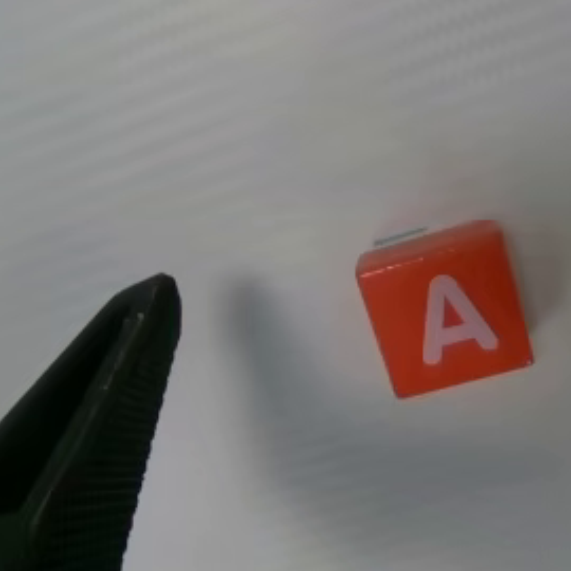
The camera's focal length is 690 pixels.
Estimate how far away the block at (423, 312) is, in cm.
13.5
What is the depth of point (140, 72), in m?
0.137
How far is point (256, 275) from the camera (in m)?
0.150
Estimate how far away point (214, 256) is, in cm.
14.9
